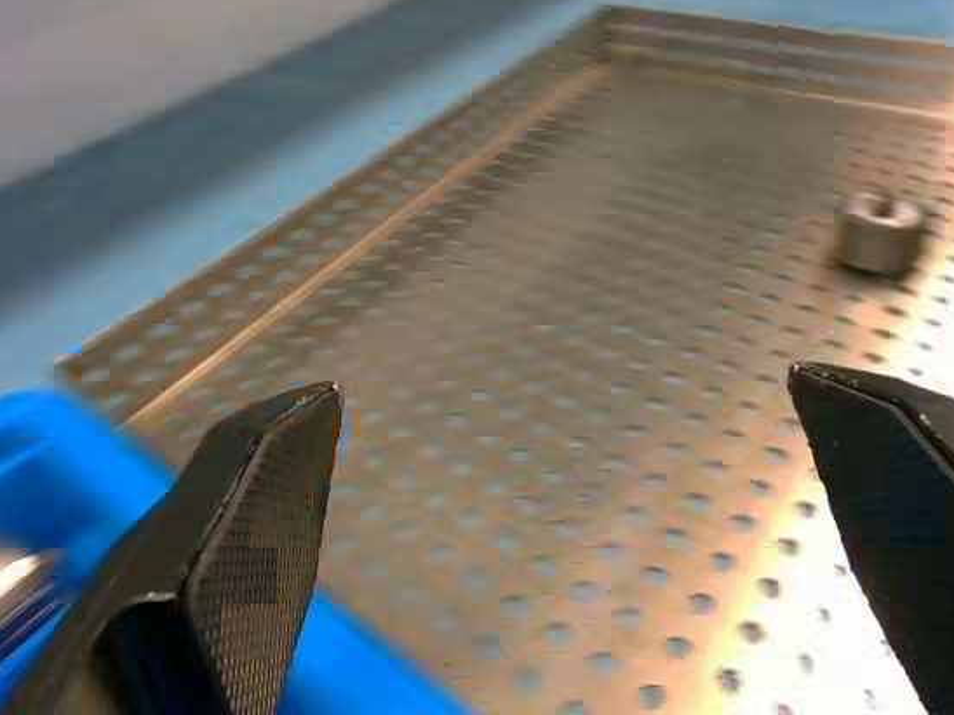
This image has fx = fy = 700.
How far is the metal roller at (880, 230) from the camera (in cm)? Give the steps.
True span ≈ 3.7 cm
Edges: (872, 272), (887, 195)
Apparent span = √((887 - 872)² + (272 - 195)²) = 78 px
Distance = focal length × true span / apparent span = 700 × 3.7 / 78 = 33.2 cm
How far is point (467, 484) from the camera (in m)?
0.253
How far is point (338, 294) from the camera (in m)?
0.343
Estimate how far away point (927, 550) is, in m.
0.073
